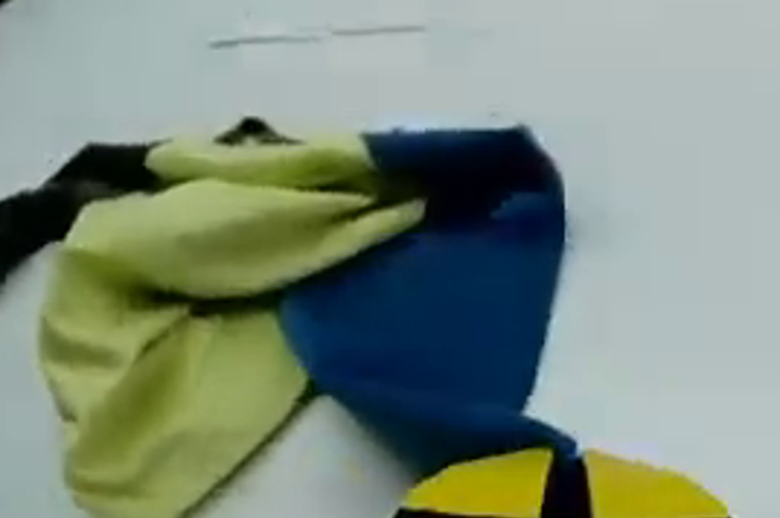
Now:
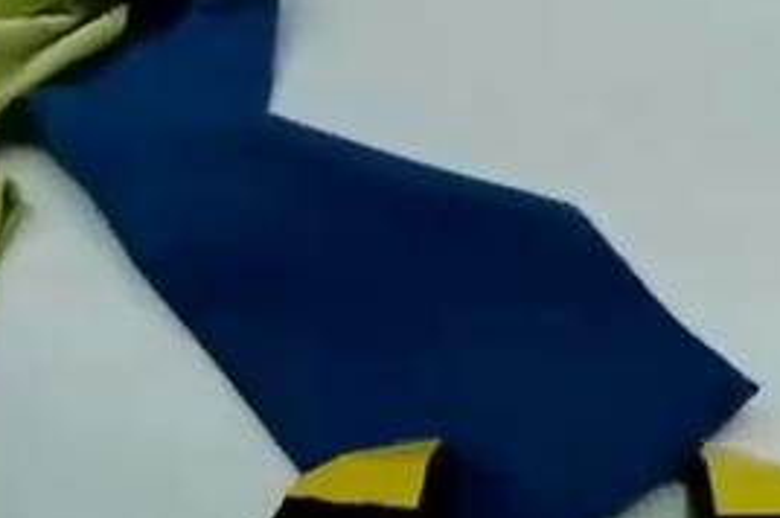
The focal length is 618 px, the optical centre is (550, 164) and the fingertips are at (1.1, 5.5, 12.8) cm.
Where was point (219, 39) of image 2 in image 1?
[509, 257]
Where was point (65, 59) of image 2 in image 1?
[365, 243]
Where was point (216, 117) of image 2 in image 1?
[505, 335]
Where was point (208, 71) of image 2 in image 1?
[497, 286]
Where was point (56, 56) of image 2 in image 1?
[356, 238]
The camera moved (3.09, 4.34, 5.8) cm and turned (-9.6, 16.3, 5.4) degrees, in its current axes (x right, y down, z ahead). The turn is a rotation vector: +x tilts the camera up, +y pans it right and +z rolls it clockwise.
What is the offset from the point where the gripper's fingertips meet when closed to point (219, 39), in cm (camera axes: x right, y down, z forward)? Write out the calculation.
In image 1: (509, 257)
Lens distortion: too large to triangulate
Estimated depth ≈ 20.0 cm
Right of the camera ≈ -12.1 cm
Down from the camera ≈ -4.6 cm
Offset = (right, down, depth) - fingertips = (-12.1, -4.6, 20.0) - (1.1, 5.5, 12.8) = (-13.2, -10.1, 7.2) cm
Between the fingers? no
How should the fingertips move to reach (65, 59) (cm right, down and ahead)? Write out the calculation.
In image 1: (365, 243)
Lens distortion: too large to triangulate
Estimated depth ≈ 18.8 cm
Right of the camera ≈ -19.4 cm
Down from the camera ≈ -4.2 cm
Offset = (right, down, depth) - fingertips = (-19.4, -4.2, 18.8) - (1.1, 5.5, 12.8) = (-20.5, -9.7, 6.0) cm
Between the fingers? no
